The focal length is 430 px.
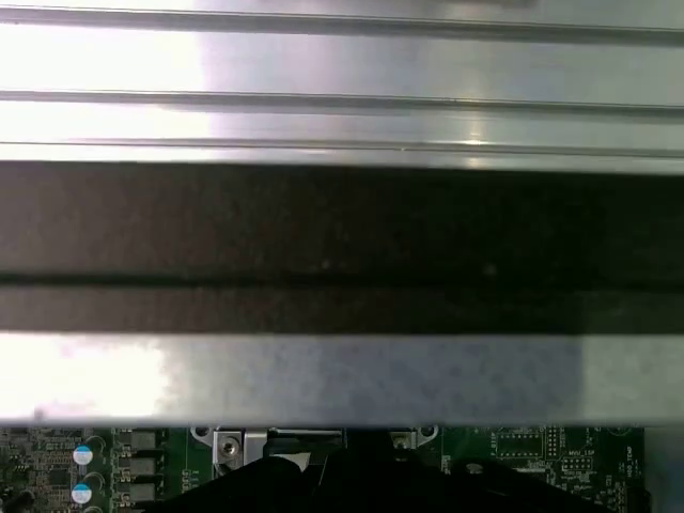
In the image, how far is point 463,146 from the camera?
21.4cm

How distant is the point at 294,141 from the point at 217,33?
0.207ft

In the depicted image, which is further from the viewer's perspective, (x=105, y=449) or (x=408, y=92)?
(x=408, y=92)

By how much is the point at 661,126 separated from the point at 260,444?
25.0 cm

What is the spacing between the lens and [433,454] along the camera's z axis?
0.585ft

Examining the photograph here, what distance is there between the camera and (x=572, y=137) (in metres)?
0.216

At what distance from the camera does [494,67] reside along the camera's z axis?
0.211 metres

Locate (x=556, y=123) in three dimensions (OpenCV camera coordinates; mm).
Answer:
(111, -70, 215)

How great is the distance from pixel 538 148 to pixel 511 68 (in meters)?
0.042

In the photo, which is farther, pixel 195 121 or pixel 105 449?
pixel 195 121

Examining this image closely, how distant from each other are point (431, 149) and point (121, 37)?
6.30 inches

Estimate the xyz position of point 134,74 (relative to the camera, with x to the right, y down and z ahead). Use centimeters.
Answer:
(-9.9, -9.0, 20.3)

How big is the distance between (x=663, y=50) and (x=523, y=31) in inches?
2.90

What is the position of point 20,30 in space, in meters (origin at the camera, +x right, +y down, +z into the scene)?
(-0.151, -0.109, 0.199)

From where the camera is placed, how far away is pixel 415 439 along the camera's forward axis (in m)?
0.177

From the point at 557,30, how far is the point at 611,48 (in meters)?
0.030

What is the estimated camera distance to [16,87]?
0.200 m

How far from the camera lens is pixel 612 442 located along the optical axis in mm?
182

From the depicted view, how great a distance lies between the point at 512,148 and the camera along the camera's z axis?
21.5cm

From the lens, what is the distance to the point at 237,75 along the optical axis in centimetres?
20.5

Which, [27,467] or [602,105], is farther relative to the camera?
[602,105]
